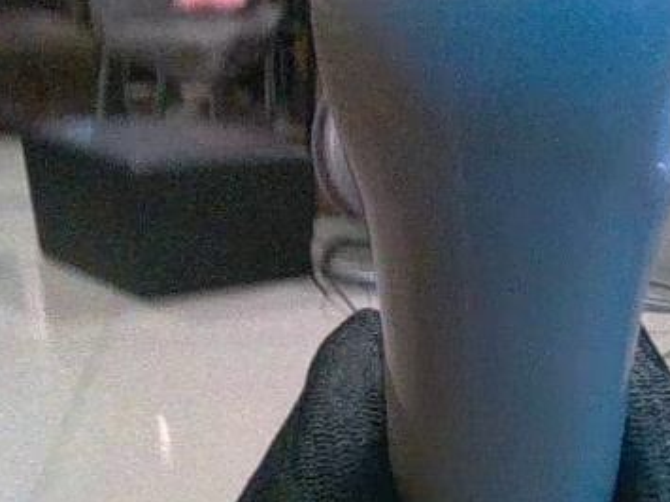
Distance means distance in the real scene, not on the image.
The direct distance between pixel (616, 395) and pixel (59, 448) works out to 45.5 inches.
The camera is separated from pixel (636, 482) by 2.5 inches.
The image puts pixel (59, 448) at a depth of 43.5 inches.
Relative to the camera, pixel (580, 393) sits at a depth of 2.2 inches.
